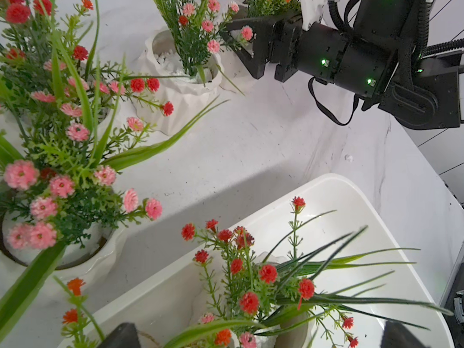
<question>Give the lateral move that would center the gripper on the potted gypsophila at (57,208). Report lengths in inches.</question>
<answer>3.5 in to the left</answer>
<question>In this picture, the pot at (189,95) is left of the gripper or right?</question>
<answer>left</answer>
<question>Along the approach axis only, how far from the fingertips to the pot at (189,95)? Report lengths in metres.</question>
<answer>~0.239 m</answer>
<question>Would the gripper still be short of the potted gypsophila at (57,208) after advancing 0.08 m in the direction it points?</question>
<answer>nope</answer>
